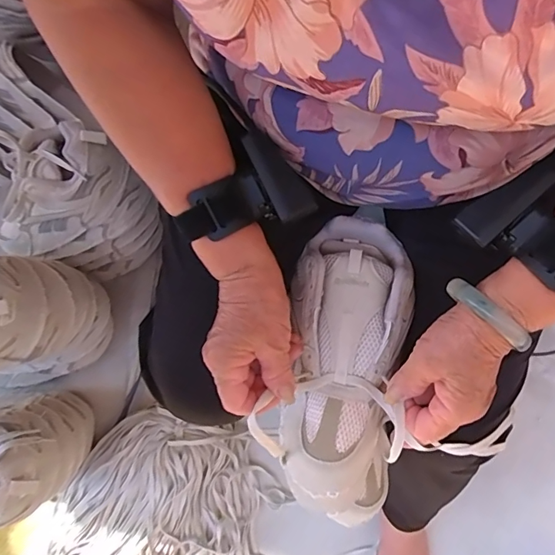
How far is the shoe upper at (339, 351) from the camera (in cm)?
38.3
